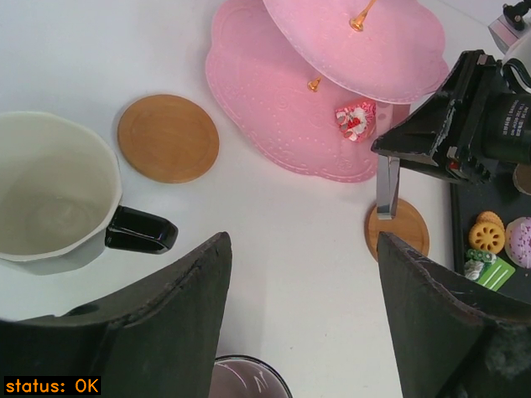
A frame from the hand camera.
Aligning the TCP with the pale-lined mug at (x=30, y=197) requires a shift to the left.
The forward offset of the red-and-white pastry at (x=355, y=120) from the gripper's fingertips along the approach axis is 262 mm.
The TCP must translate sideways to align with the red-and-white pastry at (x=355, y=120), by 59 mm right.
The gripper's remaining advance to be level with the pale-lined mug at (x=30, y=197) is 83 mm.
